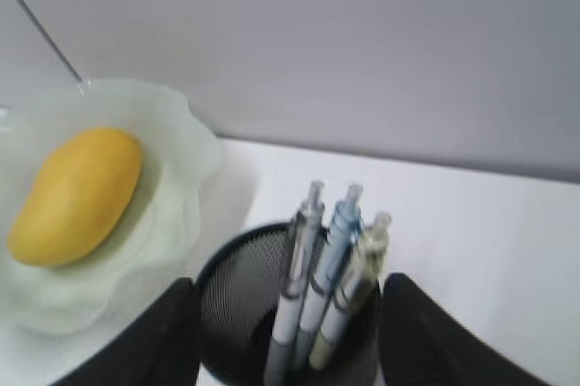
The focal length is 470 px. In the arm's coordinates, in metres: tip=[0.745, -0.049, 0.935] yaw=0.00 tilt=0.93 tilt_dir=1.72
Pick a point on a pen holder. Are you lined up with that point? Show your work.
Pen holder: pixel (238, 284)
Going straight down, the gripper lands at: (327, 368)
Error right in the image ≈ -0.047 m
Error up in the image ≈ 0.048 m
Image right, in the arm's axes = (cos(yaw), sin(yaw)) = (cos(0.00), sin(0.00)) = (1.000, 0.000)
Image up, in the arm's axes = (-sin(yaw), cos(yaw)) = (0.000, 1.000)
Move = error right · image right + error up · image up = -0.047 · (1.000, 0.000) + 0.048 · (0.000, 1.000) = (-0.047, 0.048) m
Goal = tip + move = (0.745, -0.049) + (-0.047, 0.048) = (0.698, -0.001) m
Length of the move = √((-0.047)² + 0.048²) = 0.067 m
Lined up (within 0.02 m)? 0.067 ≥ 0.02, so no
